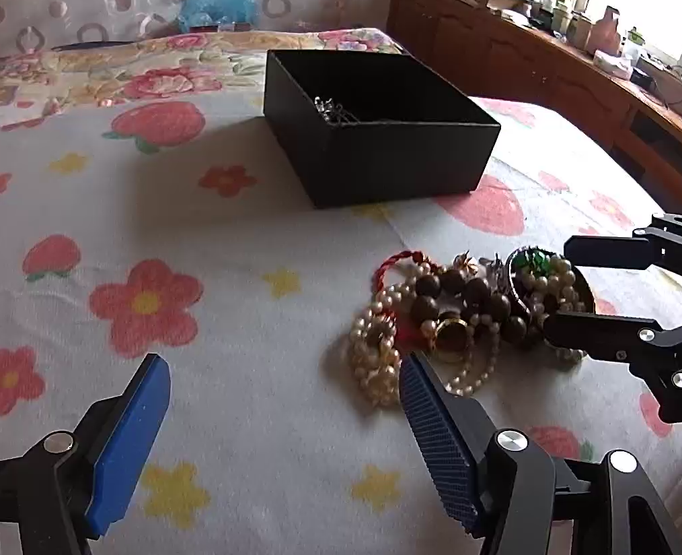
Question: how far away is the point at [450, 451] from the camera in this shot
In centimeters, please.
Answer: roughly 8.3 cm

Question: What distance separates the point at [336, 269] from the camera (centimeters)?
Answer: roughly 21.4 cm

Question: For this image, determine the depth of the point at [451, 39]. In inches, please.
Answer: roughly 65.7 in

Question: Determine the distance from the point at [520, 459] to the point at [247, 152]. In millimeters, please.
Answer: roughly 256 mm

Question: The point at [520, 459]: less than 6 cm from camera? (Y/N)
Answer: N

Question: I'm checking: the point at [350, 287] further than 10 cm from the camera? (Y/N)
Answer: Y

